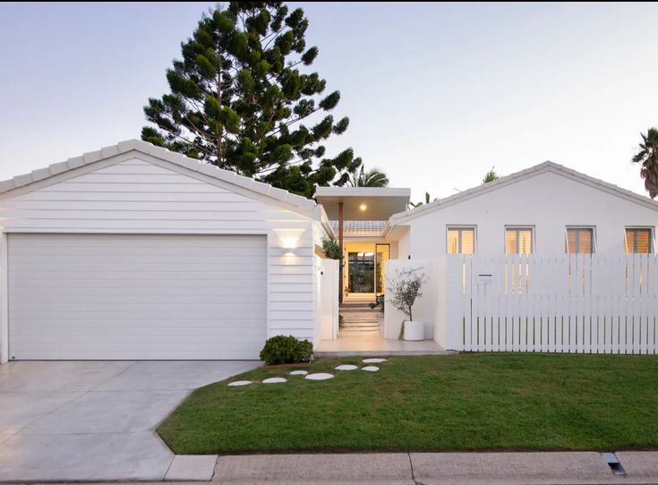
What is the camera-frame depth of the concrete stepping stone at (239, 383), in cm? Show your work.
Opposite edges: (227, 384), (252, 382)
Actual span across the view ~ 34.6 cm
Span in the image = sqrt((252 - 227)**2 + (384 - 382)**2) = 25 px
Focal length ~ 450 px
Depth = focal length * actual span / span in the image = 450 * 34.6 / 25 = 622.8 cm
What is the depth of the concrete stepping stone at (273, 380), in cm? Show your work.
Opposite edges: (262, 381), (287, 380)
Actual span across the view ~ 34.9 cm
Span in the image = sqrt((287 - 262)**2 + (381 - 380)**2) = 25 px
Depth = focal length * actual span / span in the image = 450 * 34.9 / 25 = 628.2 cm
